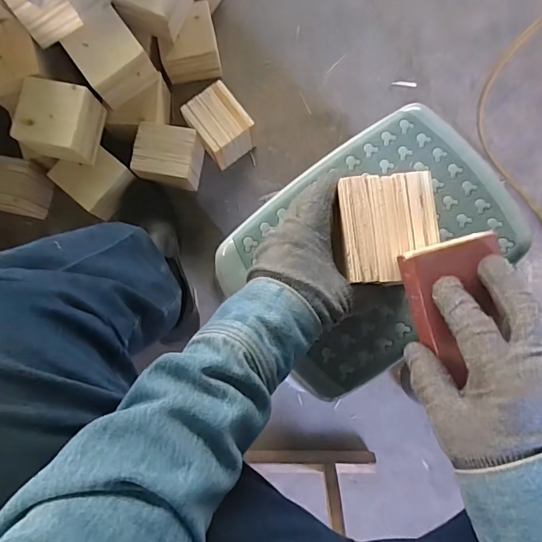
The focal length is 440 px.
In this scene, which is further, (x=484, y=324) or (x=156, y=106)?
(x=156, y=106)

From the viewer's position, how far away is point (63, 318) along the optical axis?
1.126 ft

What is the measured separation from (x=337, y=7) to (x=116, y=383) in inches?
30.57

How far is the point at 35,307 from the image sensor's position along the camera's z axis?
1.066 ft

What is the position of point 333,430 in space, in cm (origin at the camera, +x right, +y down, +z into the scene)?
(10.5, 26.7, 74.5)

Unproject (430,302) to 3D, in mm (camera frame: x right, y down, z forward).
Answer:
(123, 24, 344)

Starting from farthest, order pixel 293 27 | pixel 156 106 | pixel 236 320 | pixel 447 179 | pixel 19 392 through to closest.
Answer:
pixel 293 27, pixel 156 106, pixel 447 179, pixel 236 320, pixel 19 392

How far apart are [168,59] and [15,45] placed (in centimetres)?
23.8

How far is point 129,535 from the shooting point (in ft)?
0.824

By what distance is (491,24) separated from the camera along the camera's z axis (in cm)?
82.0

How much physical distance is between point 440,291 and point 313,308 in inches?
3.90

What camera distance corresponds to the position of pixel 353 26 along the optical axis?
81.1cm

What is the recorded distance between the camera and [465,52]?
32.24 inches

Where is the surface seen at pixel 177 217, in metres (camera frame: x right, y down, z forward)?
(-0.167, -0.095, 0.790)

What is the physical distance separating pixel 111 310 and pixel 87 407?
14.5 cm

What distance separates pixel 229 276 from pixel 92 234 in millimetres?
222

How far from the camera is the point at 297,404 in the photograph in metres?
0.751

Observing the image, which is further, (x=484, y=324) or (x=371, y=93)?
(x=371, y=93)

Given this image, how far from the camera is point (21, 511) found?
25.7 cm

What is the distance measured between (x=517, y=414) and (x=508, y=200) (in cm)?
27.9

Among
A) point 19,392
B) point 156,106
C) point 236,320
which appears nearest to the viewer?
point 19,392

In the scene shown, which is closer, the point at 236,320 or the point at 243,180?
the point at 236,320

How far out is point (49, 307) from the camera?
33.5 centimetres
